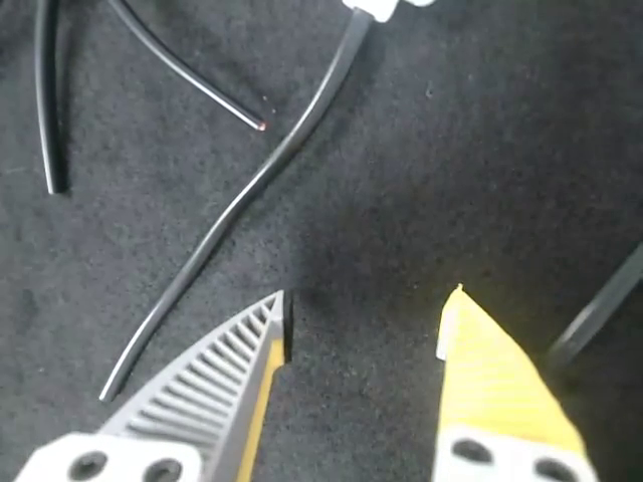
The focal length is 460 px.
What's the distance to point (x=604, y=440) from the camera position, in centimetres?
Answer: 12.9 centimetres
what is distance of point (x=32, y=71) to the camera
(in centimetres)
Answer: 12.5 centimetres
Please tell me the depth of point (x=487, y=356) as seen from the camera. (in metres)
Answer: 0.097 metres
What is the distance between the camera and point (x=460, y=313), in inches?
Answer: 4.4 inches
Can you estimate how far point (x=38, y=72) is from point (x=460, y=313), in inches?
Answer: 4.8 inches
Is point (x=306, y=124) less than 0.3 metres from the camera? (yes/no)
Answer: Yes
